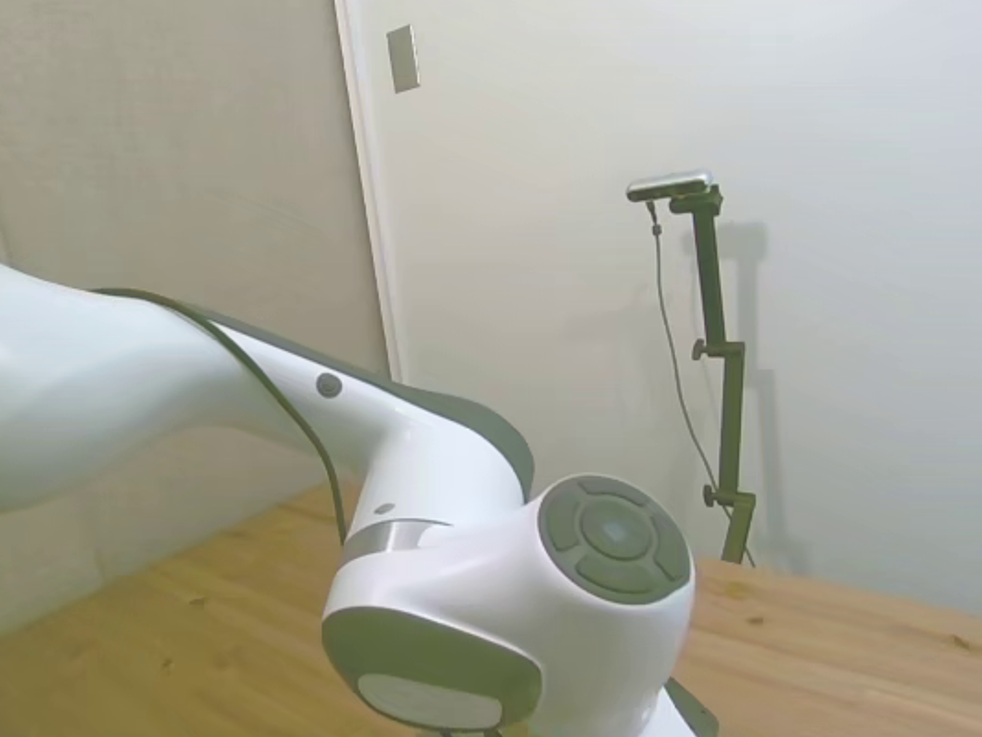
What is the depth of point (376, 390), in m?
0.41
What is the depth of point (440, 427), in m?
0.41
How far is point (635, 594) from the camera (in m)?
0.30
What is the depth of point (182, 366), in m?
0.35
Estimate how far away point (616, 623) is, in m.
0.30
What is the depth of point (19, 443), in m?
0.29
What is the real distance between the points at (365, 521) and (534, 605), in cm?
10.7
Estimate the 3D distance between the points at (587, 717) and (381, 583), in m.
0.12
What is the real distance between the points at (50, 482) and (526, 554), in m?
0.21
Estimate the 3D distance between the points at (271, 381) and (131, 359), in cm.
7.9
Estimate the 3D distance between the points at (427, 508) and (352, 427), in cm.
7.4
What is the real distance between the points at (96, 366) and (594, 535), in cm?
22.6
